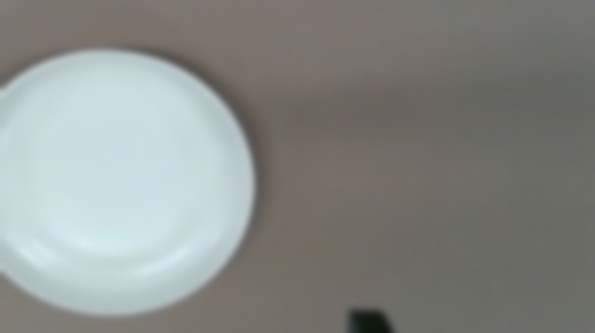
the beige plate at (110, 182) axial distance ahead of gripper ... 33.6 centimeters
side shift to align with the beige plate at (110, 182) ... 4.4 centimeters to the left
